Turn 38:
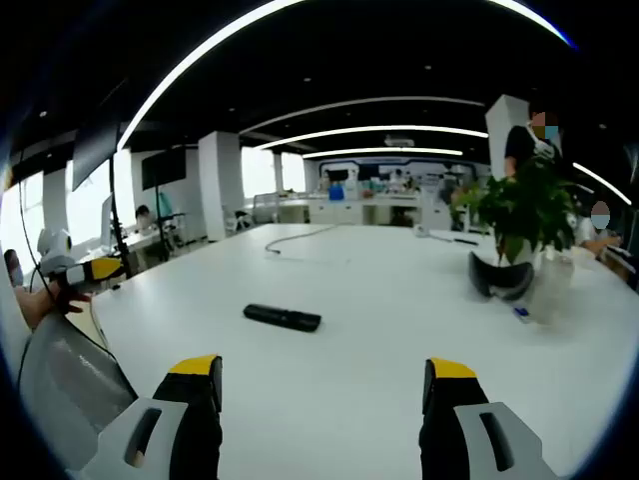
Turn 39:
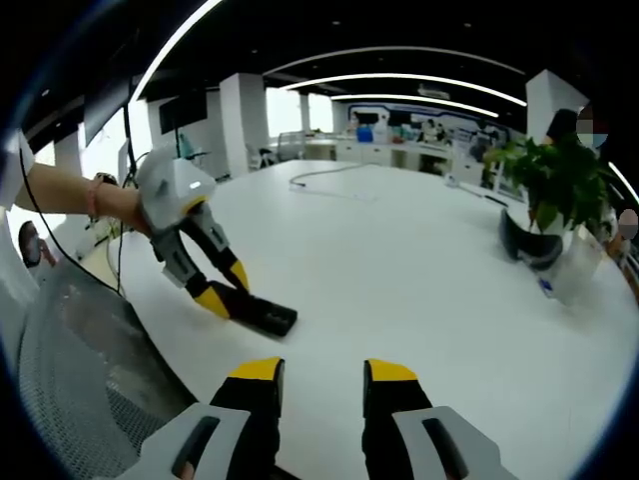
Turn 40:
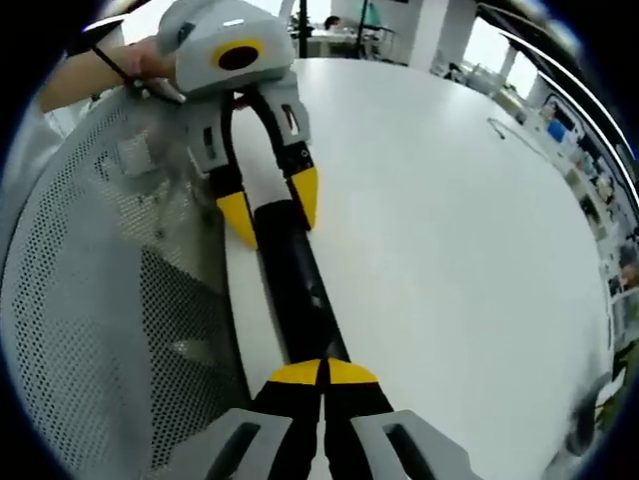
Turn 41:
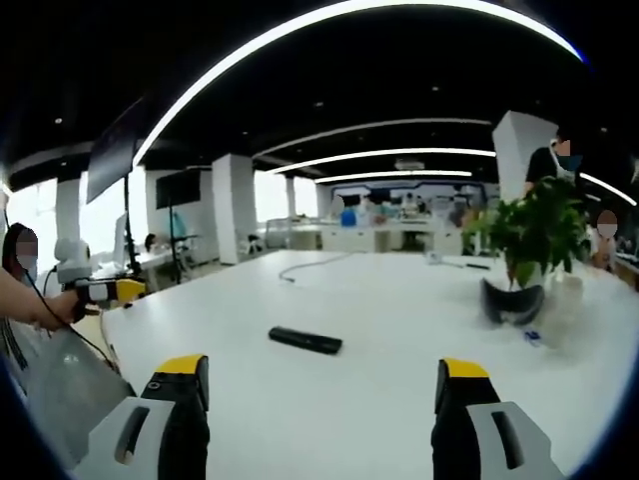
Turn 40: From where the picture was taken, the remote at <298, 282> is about 0.15 metres away.
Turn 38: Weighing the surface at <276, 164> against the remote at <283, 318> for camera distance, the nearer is the remote at <283, 318>.
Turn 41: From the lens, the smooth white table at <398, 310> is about 0.48 metres away.
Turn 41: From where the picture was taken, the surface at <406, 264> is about 0.87 metres away.
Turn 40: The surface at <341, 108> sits 0.27 metres from the camera.
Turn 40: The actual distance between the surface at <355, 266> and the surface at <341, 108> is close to 0.27 metres.
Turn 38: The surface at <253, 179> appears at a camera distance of 4.37 metres.
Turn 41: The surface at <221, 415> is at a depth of 0.20 metres.
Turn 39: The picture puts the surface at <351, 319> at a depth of 0.24 metres.
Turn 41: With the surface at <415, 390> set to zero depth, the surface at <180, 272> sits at 1.71 metres.
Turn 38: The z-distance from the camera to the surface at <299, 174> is 4.91 metres.
